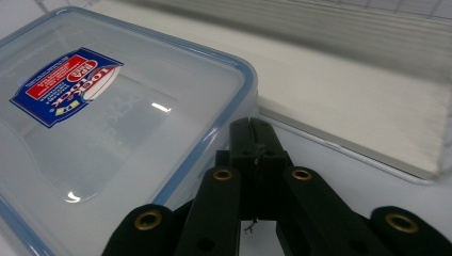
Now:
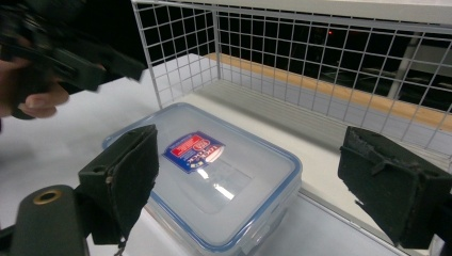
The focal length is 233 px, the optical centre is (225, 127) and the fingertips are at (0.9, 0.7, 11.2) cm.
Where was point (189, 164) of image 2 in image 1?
[53, 110]
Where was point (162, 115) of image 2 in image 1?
[29, 33]
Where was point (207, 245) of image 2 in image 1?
out of view
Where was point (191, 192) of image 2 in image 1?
[51, 163]
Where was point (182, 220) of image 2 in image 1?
[26, 223]
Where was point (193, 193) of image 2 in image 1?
[55, 165]
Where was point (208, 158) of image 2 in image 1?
[89, 92]
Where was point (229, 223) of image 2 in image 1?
[114, 213]
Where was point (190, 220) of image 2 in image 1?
[43, 220]
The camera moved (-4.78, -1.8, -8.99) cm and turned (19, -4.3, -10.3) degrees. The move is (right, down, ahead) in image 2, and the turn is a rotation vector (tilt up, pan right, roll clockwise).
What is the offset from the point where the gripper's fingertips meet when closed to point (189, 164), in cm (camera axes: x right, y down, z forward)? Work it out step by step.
Same point in image 1: (53, 110)
Lens distortion: small
With the camera's turn undone = (53, 110) rotated by (-19, 4.3, 10.3) degrees = (76, 159)
Shift in x = 76 - 189 = -113 px
Pixels from centre = 76 - 225 = -149 px
Depth = (focal length · move right - pixels from centre · move ahead) / shift = (233 · (-4.78) - (-149) · (-8.99)) / (-113) = (-1113.74 - 1339.51) / (-113) = -2453.25 / (-113) = 21.7 cm
Right of the camera = (x - centre x) · depth / focal length = (189 - 225) · 21.7 / 233 = -3.4 cm
Down from the camera = (y - centre y) · depth / focal length = (164 - 127) · 21.7 / 233 = 3.4 cm
From the fingertips = (right, down, depth) - fingertips = (-3.4, 3.4, 21.7) - (0.9, 0.7, 11.2) = (-4.3, 2.7, 10.5) cm
Is that point where the fingertips would close? no
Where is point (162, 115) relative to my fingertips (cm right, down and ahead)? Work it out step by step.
Same point in image 1: (29, 33)
Lens distortion: small
With the camera's turn undone = (29, 33) rotated by (-19, 4.3, 10.3) degrees = (83, 90)
Shift in x = 83 - 162 = -79 px
Pixels from centre = 83 - 225 = -142 px
Depth = (focal length · move right - pixels from centre · move ahead) / shift = (233 · (-4.78) - (-142) · (-8.99)) / (-79) = (-1113.74 - 1276.58) / (-79) = -2390.32 / (-79) = 30.3 cm
Right of the camera = (x - centre x) · depth / focal length = (162 - 225) · 30.3 / 233 = -8.2 cm
Down from the camera = (y - centre y) · depth / focal length = (115 - 127) · 30.3 / 233 = -1.6 cm
From the fingertips = (right, down, depth) - fingertips = (-8.2, -1.6, 30.3) - (0.9, 0.7, 11.2) = (-9.1, -2.3, 19.1) cm
Is that point where the fingertips would close? no
